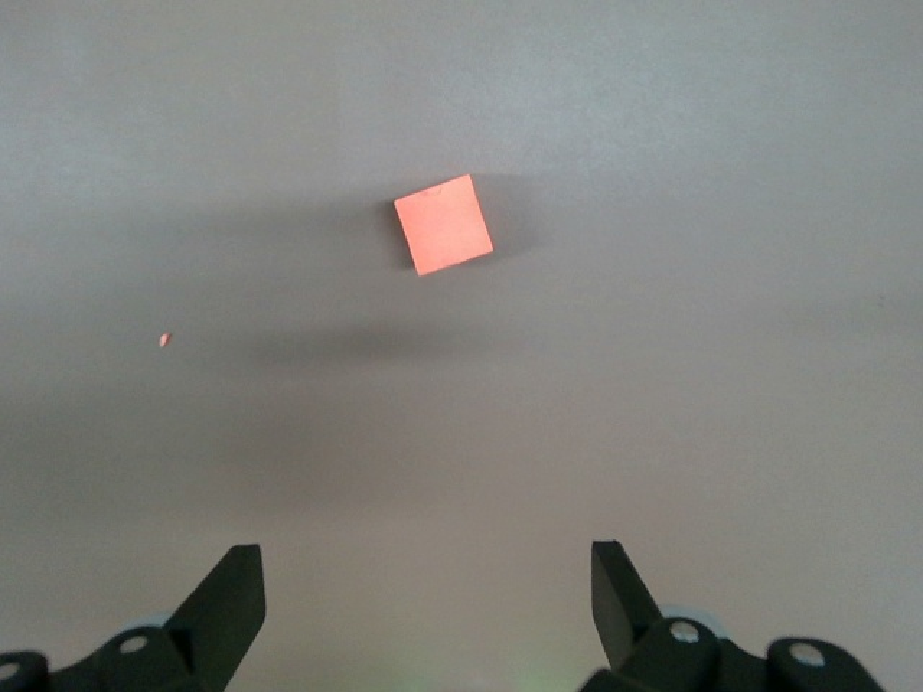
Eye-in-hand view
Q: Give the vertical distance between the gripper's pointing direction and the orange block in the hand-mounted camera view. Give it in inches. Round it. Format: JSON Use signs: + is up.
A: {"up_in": 5}
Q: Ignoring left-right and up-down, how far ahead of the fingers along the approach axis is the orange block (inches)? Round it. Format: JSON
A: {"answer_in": 12}
